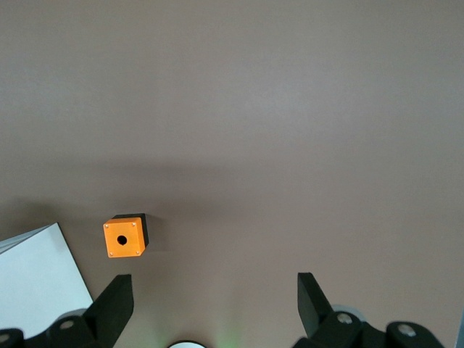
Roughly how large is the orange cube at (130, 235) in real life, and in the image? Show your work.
Real size ≈ 8.9 cm
Edges: (105, 239), (147, 234)
Size in the image = sqrt((147 - 105)^2 + (239 - 234)^2) = 42 px
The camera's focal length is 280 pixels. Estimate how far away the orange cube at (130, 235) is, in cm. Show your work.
Depth = focal length * real size / size in the image = 280 * 8.9 / 42 = 59.3 cm
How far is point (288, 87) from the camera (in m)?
0.60
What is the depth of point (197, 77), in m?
0.60
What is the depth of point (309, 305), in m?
0.12
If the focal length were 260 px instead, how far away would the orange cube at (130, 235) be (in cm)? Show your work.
Depth = focal length * real size / size in the image = 260 * 8.9 / 42 = 55.1 cm
